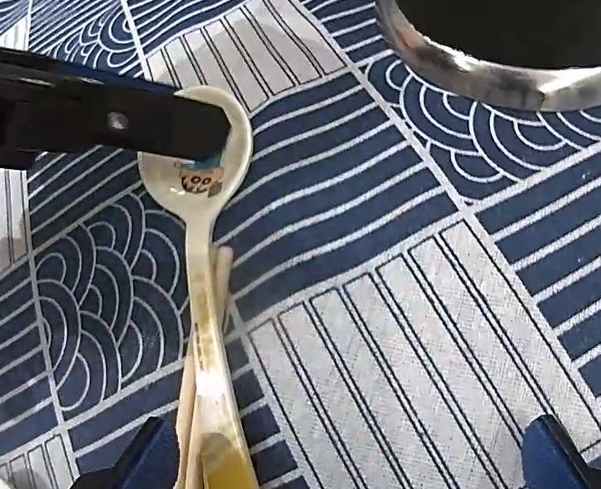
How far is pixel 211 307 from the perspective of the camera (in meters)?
0.144

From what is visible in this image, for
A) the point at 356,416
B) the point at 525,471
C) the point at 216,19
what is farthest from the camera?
the point at 216,19

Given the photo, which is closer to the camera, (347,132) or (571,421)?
(571,421)

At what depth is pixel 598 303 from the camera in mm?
118

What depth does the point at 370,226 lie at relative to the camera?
148 millimetres

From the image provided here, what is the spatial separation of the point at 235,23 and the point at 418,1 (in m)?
0.091

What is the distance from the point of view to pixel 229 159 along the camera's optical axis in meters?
0.165

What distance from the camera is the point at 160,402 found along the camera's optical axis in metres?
0.142

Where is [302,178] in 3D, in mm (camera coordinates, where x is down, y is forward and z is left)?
(-21, 162, -1)

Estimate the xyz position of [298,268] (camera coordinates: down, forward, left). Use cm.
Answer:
(0.7, 14.8, 0.1)

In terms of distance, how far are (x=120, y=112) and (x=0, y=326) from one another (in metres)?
0.108

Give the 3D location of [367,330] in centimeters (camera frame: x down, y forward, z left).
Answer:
(2.3, 13.4, -1.8)

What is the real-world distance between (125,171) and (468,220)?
129mm

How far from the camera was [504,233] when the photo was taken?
5.30 inches

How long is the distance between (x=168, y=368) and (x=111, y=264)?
0.047m

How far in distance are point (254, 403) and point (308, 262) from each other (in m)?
0.043

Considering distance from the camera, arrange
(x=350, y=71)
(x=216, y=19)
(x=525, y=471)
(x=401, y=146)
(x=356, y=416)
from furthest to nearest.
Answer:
1. (x=216, y=19)
2. (x=350, y=71)
3. (x=401, y=146)
4. (x=356, y=416)
5. (x=525, y=471)

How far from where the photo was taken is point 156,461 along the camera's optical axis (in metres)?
0.098

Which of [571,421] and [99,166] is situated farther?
[99,166]

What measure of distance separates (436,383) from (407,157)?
7.0 centimetres

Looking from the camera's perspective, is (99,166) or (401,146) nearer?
(401,146)

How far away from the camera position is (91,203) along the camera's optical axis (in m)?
0.188

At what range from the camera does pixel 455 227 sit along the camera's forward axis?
13.9 centimetres
